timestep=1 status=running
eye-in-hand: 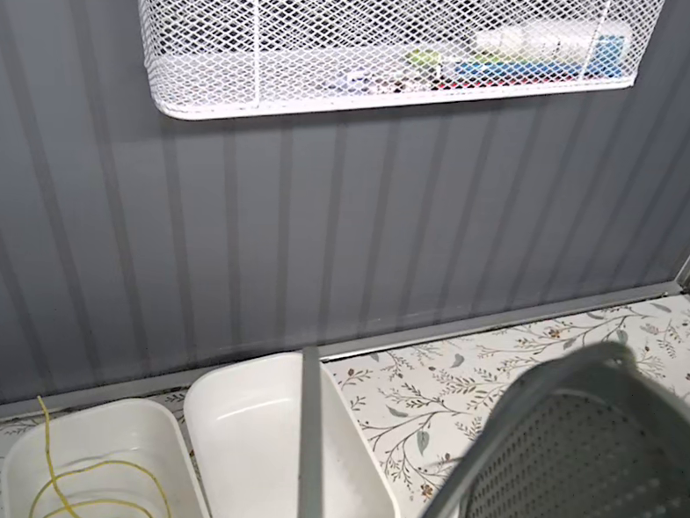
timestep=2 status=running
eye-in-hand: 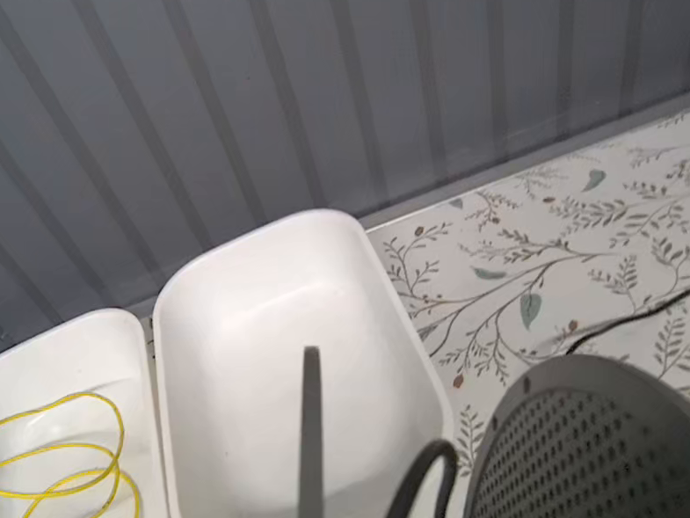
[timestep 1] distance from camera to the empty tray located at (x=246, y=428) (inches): 25.1
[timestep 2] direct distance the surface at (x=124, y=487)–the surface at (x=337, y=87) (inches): 13.1
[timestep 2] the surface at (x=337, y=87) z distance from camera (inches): 19.9
